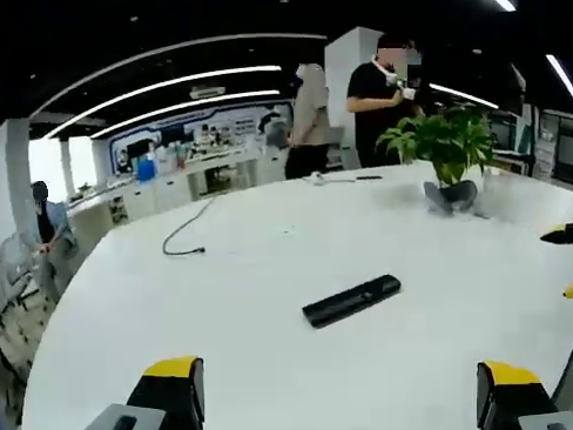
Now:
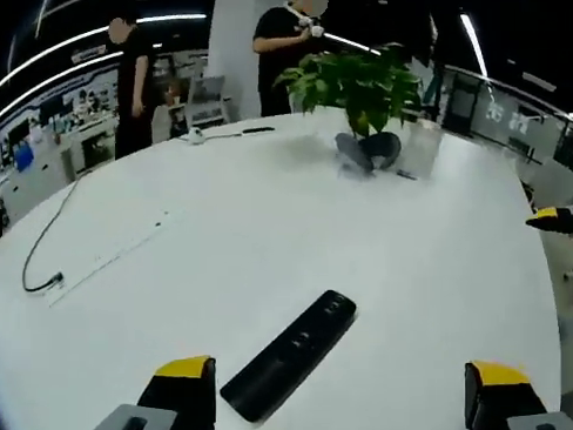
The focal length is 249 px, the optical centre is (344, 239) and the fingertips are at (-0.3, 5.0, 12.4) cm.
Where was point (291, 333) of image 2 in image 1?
[359, 289]
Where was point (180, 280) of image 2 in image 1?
[295, 262]
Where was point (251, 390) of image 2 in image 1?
[322, 310]
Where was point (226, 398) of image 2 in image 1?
[305, 312]
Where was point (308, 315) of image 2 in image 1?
[370, 284]
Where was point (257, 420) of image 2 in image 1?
[318, 326]
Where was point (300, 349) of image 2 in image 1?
[363, 299]
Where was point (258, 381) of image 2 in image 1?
[330, 308]
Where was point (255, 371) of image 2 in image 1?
[330, 302]
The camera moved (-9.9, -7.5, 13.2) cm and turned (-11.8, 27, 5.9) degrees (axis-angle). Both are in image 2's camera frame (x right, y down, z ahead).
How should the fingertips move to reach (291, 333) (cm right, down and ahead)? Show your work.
In image 1: (359, 289)
Lens distortion: small
Corrected for the turn = (359, 289) rotated by (11.8, -27, -5.9) degrees = (239, 243)
Disparity in y = 243 - 333 = -90 px
Pixels from centre = 243 - 239 = 4 px
Depth = (focal length * move down - pixels from centre * move ahead) / disparity = (249 * (-7.5) - 4 * 13.2) / (-90) = (-1867.5 - 52.8) / (-90) = -1920.3 / (-90) = 21.3 cm
Right of the camera ≈ -4.8 cm
Down from the camera ≈ 8.6 cm
From the fingertips = (right, down, depth) - fingertips = (-4.8, 8.6, 21.3) - (-0.3, 5.0, 12.4) = (-4.5, 3.6, 8.9) cm
Would closing now pinch that exact spot? no
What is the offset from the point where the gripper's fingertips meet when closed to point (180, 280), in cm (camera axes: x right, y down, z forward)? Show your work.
In image 1: (295, 262)
Lens distortion: too large to triangulate
Estimated depth ≈ 24.3 cm
Right of the camera ≈ -19.2 cm
Down from the camera ≈ 4.8 cm
From the fingertips = (right, down, depth) - fingertips = (-19.2, 4.8, 24.3) - (-0.3, 5.0, 12.4) = (-18.9, -0.2, 11.9) cm
Would closing now pinch that exact spot? no
